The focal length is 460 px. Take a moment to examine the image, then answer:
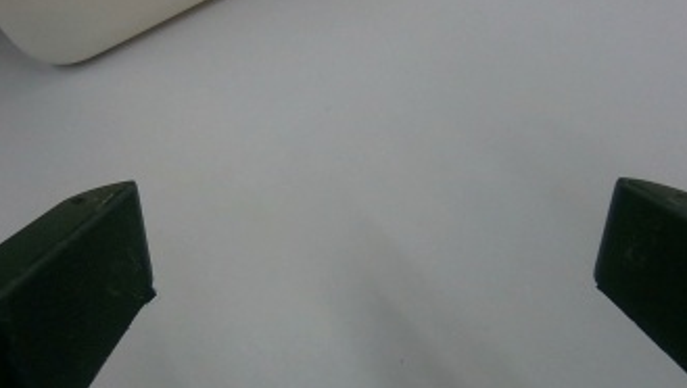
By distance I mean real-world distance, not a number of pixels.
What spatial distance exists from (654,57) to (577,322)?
0.167 meters

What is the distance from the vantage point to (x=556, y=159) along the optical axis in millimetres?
216

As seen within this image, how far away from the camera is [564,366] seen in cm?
16.3

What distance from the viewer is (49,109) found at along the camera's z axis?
0.269 meters

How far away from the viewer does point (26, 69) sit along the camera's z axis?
0.294m

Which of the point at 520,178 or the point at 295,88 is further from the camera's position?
the point at 295,88

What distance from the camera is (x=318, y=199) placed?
0.215m

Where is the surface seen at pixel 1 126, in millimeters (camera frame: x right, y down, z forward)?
(-202, -40, 264)

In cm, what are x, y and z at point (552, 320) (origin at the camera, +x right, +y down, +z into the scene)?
(8.0, 4.8, 17.3)

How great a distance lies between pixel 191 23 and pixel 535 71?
8.67 inches

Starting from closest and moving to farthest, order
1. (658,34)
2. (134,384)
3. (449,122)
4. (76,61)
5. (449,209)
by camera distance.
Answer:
(134,384) < (449,209) < (449,122) < (658,34) < (76,61)

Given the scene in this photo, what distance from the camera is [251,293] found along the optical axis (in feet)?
0.624

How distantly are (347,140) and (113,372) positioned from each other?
0.482ft

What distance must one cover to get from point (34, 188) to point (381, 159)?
18.1cm

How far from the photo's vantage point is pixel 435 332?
6.84 inches

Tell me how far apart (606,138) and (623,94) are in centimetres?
3.4

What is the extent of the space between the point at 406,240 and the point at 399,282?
2.0 centimetres

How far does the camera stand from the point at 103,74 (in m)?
0.284

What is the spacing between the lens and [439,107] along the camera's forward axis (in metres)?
0.242

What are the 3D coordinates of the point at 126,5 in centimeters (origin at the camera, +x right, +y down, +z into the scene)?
(-13.2, -11.5, 27.6)

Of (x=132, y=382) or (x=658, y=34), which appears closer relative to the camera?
(x=132, y=382)

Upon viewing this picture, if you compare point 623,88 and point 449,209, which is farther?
point 623,88

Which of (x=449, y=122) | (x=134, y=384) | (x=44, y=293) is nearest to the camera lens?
(x=44, y=293)
